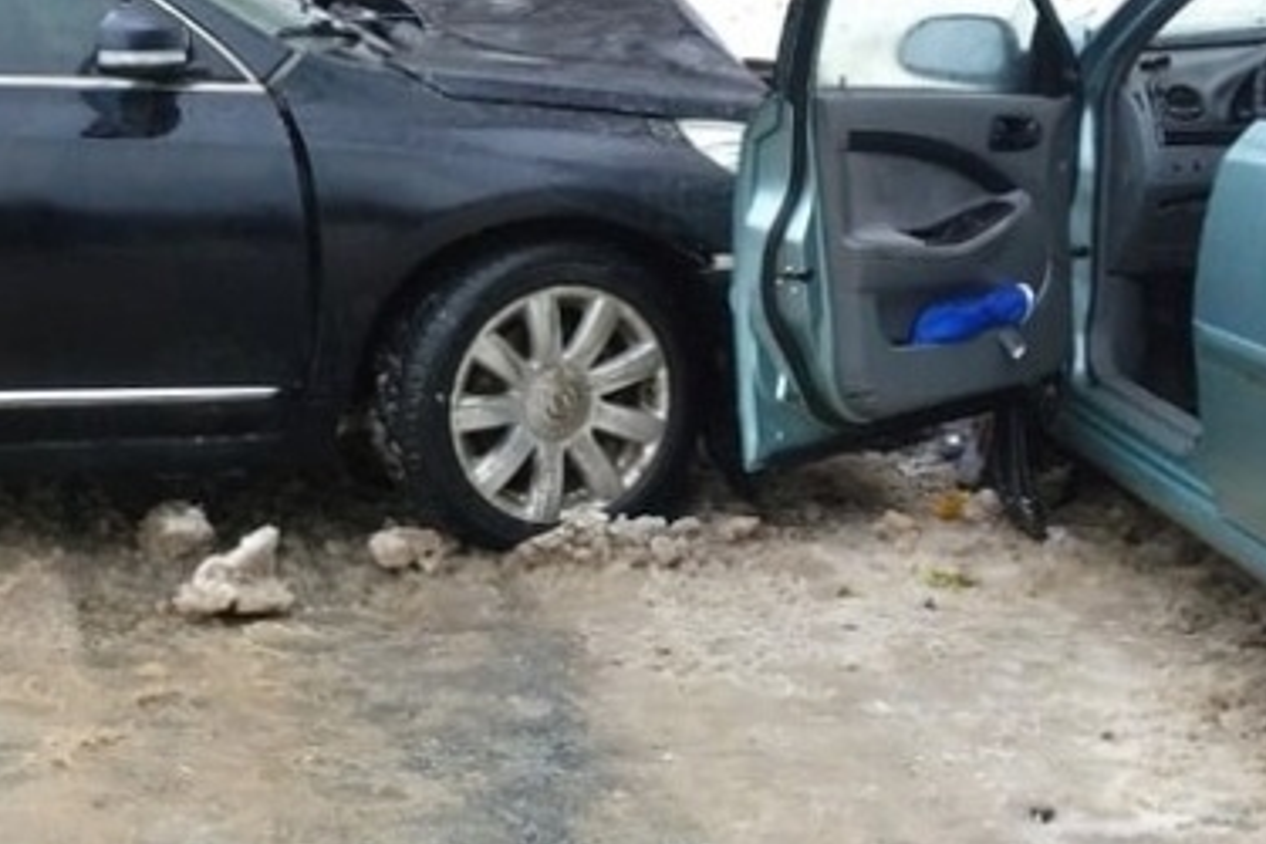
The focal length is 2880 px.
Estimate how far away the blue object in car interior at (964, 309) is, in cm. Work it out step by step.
Opposite edges: (909, 329), (1037, 302)
True size: about 25.4 cm
Apparent size = sqrt((1037 - 909)^2 + (329 - 302)^2) = 131 px
Depth = focal length * true size / apparent size = 2880 * 25.4 / 131 = 558.4 cm
